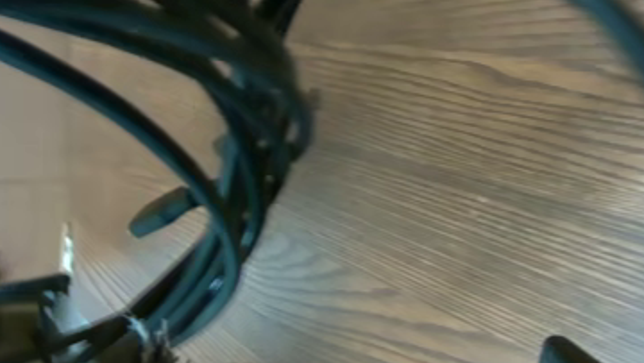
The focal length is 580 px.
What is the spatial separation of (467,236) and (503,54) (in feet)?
0.363

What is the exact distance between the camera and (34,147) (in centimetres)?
86.0

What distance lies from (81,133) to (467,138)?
64.7 centimetres

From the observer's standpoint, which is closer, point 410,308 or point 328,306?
point 410,308

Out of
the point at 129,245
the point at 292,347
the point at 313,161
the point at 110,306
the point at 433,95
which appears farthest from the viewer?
the point at 110,306

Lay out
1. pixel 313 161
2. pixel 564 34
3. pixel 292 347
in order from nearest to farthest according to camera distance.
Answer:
pixel 564 34, pixel 313 161, pixel 292 347

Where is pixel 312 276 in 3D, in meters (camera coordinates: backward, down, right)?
(-0.467, 0.075, -0.007)

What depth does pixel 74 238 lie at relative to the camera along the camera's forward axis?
0.896 m

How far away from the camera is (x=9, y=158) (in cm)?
84.4

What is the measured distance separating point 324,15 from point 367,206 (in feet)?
0.473

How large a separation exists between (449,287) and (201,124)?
31.6 cm

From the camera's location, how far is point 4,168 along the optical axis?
0.842 m

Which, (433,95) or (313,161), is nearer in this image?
(433,95)

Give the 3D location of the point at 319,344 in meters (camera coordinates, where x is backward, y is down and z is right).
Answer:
(-0.470, 0.129, -0.001)

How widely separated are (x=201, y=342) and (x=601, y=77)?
0.484 metres

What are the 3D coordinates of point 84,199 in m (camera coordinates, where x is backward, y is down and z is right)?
(-0.842, 0.024, -0.332)

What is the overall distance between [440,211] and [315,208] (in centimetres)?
12.2

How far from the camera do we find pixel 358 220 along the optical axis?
42.0 centimetres

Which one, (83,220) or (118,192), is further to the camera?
(83,220)

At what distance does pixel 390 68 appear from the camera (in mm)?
382

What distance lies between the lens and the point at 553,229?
30.5cm

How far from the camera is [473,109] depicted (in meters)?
0.336

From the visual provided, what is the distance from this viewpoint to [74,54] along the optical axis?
32.79 inches
